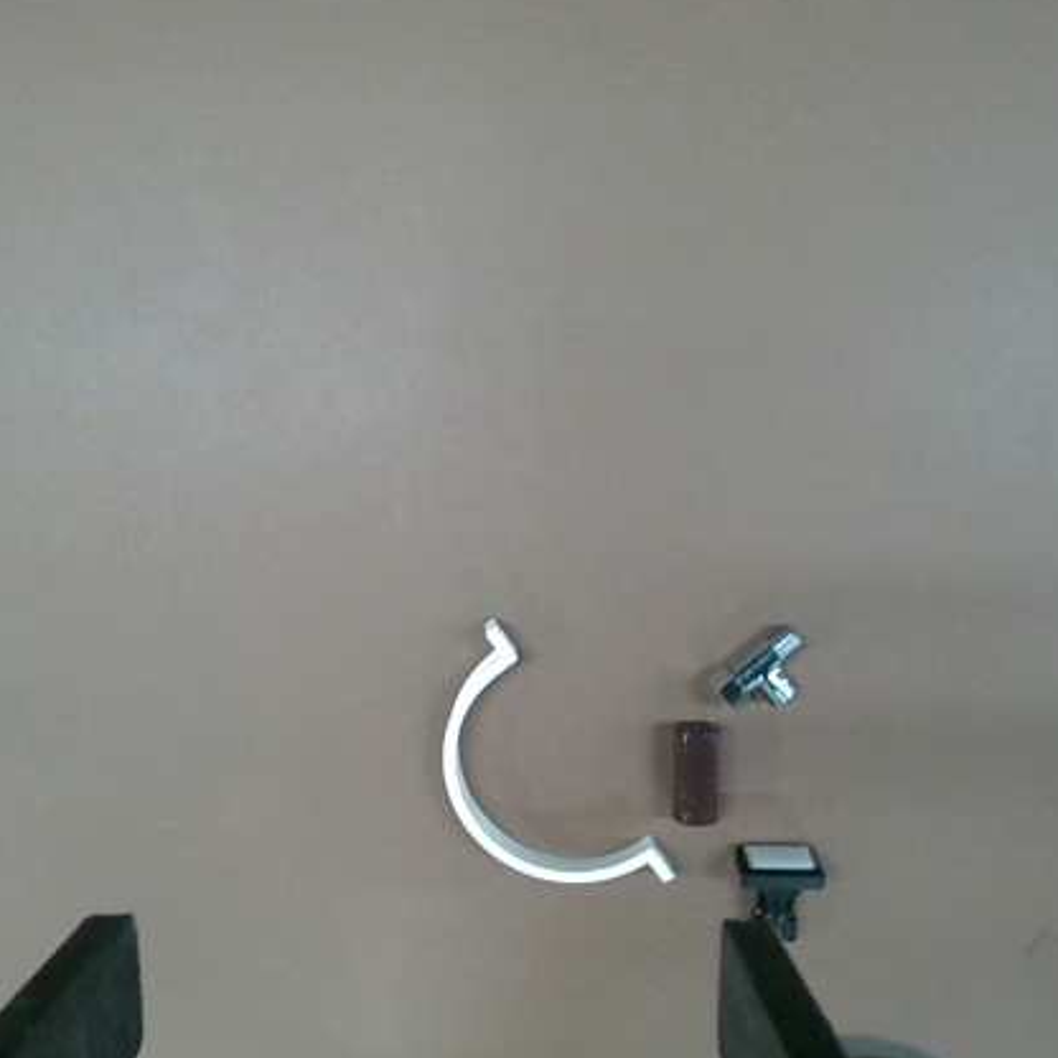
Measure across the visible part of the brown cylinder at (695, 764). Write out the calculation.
True size ≈ 6.6 cm
Endpoints: (695, 721), (695, 825)
Apparent size = 825 - 721 = 104 px
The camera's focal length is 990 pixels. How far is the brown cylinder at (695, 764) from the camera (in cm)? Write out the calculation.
Depth = focal length * true size / apparent size = 990 * 6.6 / 104 = 62.8 cm
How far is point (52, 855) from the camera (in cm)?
67.4
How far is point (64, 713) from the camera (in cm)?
65.8
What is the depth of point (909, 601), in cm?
61.0
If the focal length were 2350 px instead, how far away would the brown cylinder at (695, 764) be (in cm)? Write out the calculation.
Depth = focal length * true size / apparent size = 2350 * 6.6 / 104 = 149.1 cm
